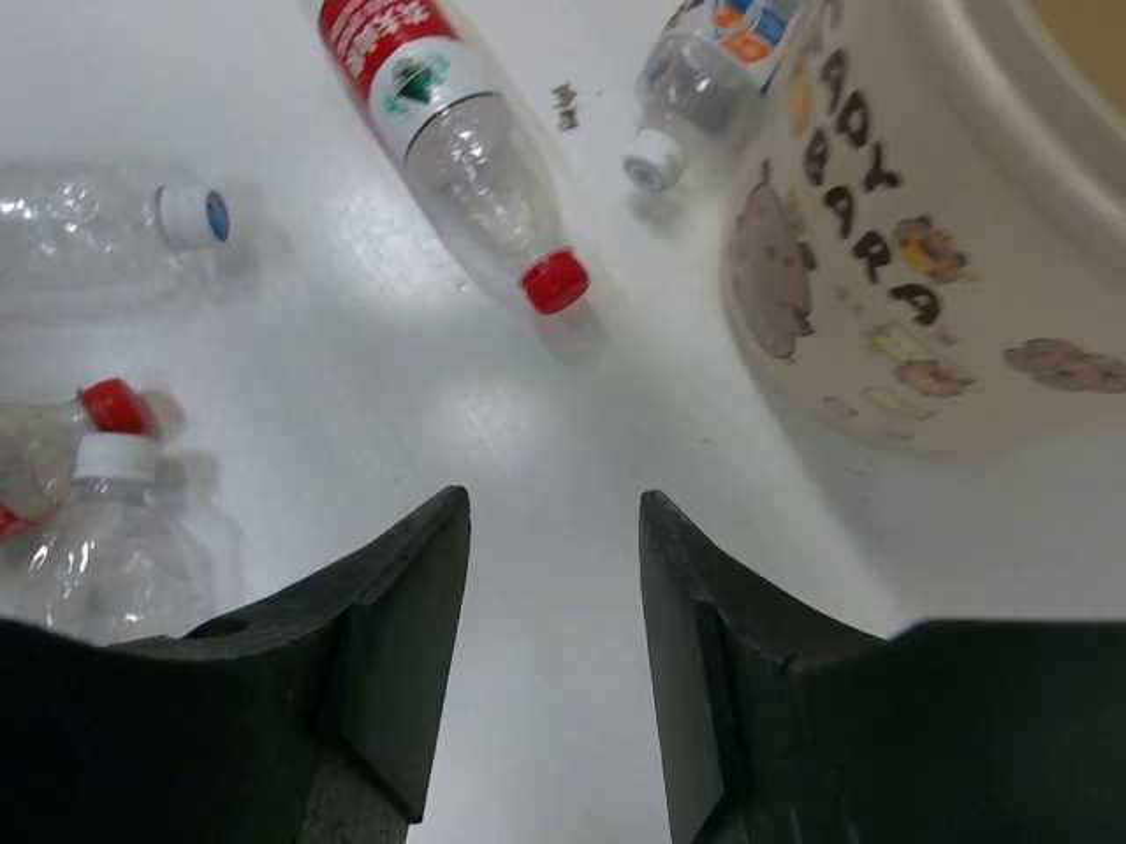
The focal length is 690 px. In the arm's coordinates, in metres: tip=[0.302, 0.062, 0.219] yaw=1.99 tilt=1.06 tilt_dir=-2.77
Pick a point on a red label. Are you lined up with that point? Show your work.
Red label: pixel (361, 30)
Going straight down, the gripper lands at: (541, 531)
Gap right in the image ≈ -0.091 m
Gap up in the image ≈ 0.239 m
Image right, in the arm's axes = (cos(yaw), sin(yaw)) = (cos(1.99), sin(1.99)) = (-0.407, 0.913)
Image up, in the arm's axes = (-sin(yaw), cos(yaw)) = (-0.913, -0.407)
Move = gap right × image right + gap up × image up = -0.091 × (-0.407, 0.913) + 0.239 × (-0.913, -0.407) = (-0.181, -0.180) m
Goal = tip + move = (0.302, 0.062) + (-0.181, -0.180) = (0.121, -0.118) m
Length of the move = √((-0.181)² + (-0.180)²) = 0.255 m
Lined up (within 0.02 m)? 0.255 ≥ 0.02, so no
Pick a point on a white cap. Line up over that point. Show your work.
White cap: pixel (655, 159)
Going straight down, the gripper lands at: (541, 531)
Gap right in the image ≈ 0.055 m
Gap up in the image ≈ 0.181 m
Image right, in the arm's axes = (cos(yaw), sin(yaw)) = (cos(1.99), sin(1.99)) = (-0.407, 0.913)
Image up, in the arm's axes = (-sin(yaw), cos(yaw)) = (-0.913, -0.407)
Move = gap right × image right + gap up × image up = 0.055 × (-0.407, 0.913) + 0.181 × (-0.913, -0.407) = (-0.188, -0.023) m
Goal = tip + move = (0.302, 0.062) + (-0.188, -0.023) = (0.114, 0.039) m
Length of the move = √((-0.188)² + (-0.023)²) = 0.189 m
Lined up before moving (within 0.02 m)? 0.189 ≥ 0.02, so no
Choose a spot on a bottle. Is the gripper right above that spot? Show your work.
Bottle: pixel (444, 122)
Going straight down, the gripper lands at: (541, 531)
Gap right in the image ≈ -0.049 m
Gap up in the image ≈ 0.190 m
Image right, in the arm's axes = (cos(yaw), sin(yaw)) = (cos(1.99), sin(1.99)) = (-0.407, 0.913)
Image up, in the arm's axes = (-sin(yaw), cos(yaw)) = (-0.913, -0.407)
Move = gap right × image right + gap up × image up = -0.049 × (-0.407, 0.913) + 0.190 × (-0.913, -0.407) = (-0.154, -0.122) m
Goal = tip + move = (0.302, 0.062) + (-0.154, -0.122) = (0.148, -0.060) m
Length of the move = √((-0.154)² + (-0.122)²) = 0.196 m
Lined up (within 0.02 m)? 0.196 ≥ 0.02, so no
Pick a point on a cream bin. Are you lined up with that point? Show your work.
Cream bin: pixel (924, 259)
Going straight down, the gripper lands at: (541, 531)
Gap right in the image ≈ 0.105 m
Gap up in the image ≈ 0.070 m
Image right, in the arm's axes = (cos(yaw), sin(yaw)) = (cos(1.99), sin(1.99)) = (-0.407, 0.913)
Image up, in the arm's axes = (-sin(yaw), cos(yaw)) = (-0.913, -0.407)
Move = gap right × image right + gap up × image up = 0.105 × (-0.407, 0.913) + 0.070 × (-0.913, -0.407) = (-0.107, 0.067) m
Goal = tip + move = (0.302, 0.062) + (-0.107, 0.067) = (0.195, 0.129) m
Length of the move = √((-0.107)² + 0.067²) = 0.126 m
Lined up (within 0.02 m)? 0.126 ≥ 0.02, so no
